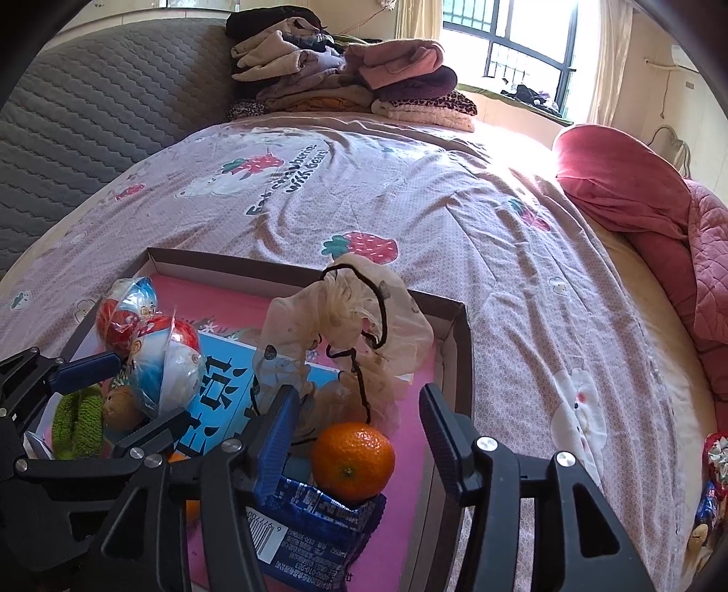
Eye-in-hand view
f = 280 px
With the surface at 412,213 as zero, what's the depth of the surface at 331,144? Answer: Something like 14.8 centimeters.
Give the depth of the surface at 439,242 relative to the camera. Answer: The surface at 439,242 sits about 28.1 centimeters away.
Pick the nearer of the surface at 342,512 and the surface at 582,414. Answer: The surface at 342,512 is nearer the lens.
